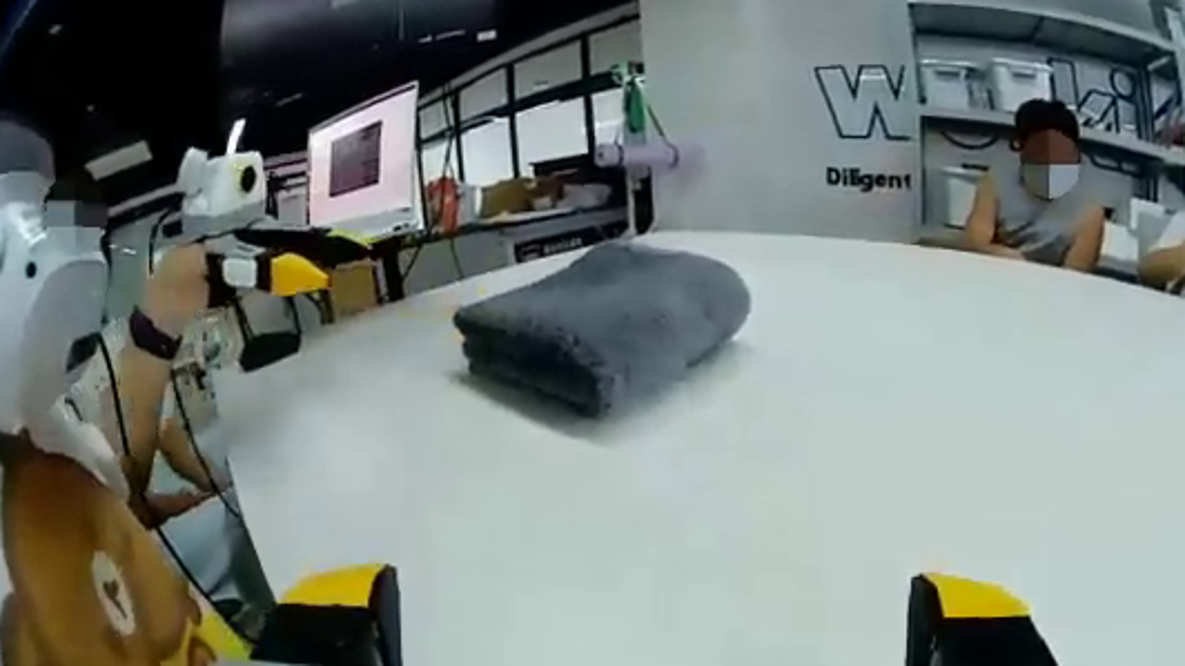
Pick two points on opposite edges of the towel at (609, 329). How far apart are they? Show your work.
Actual size ≈ 23.5 cm
Edges: (492, 382), (736, 272)
Size in pixels = √((736 − 492)² + (382 − 272)²) = 268 px
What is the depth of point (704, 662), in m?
0.14
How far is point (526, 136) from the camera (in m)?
4.10
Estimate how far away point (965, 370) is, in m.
0.33
